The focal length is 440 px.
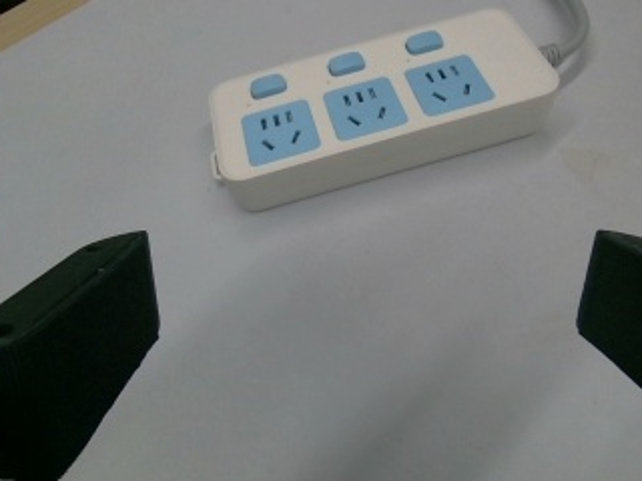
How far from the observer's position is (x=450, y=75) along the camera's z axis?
8.38 inches

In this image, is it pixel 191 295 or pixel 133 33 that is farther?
pixel 133 33

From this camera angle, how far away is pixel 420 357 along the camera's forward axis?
0.583 feet

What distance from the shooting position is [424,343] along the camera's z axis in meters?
0.180

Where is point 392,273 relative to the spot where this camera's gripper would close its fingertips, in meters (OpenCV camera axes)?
(0.019, 0.013, 0.086)

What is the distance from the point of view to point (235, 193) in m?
0.212

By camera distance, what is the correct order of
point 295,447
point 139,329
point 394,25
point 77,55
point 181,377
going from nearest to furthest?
point 139,329 < point 295,447 < point 181,377 < point 394,25 < point 77,55

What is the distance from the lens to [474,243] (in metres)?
0.198

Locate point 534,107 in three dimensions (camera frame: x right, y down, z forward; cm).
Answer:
(10.2, -6.4, 20.4)

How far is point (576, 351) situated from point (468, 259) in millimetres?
56

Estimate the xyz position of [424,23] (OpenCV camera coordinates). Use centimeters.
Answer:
(6.6, -13.8, 27.3)

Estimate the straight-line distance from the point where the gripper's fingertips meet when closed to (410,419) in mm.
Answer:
90

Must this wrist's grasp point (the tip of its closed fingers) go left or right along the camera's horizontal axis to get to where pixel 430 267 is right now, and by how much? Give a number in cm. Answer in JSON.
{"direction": "right", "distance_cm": 3.6}

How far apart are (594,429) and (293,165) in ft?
0.523

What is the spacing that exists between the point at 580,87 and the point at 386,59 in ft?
0.350

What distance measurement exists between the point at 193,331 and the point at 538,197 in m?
0.173

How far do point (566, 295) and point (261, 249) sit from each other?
138 mm

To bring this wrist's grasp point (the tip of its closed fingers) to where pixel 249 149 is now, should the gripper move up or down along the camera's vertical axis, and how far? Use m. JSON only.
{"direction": "up", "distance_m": 0.046}

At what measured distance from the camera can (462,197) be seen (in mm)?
211

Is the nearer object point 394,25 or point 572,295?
point 572,295

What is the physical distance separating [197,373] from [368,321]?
0.077 meters

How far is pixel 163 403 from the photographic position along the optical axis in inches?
7.30

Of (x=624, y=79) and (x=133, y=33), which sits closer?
(x=624, y=79)

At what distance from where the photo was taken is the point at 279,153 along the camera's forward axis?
205 millimetres

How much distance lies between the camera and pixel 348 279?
0.199 m

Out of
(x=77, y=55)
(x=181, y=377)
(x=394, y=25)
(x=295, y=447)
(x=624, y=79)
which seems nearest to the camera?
(x=295, y=447)

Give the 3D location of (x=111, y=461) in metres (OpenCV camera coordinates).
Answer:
(-0.085, 0.090, 0.177)
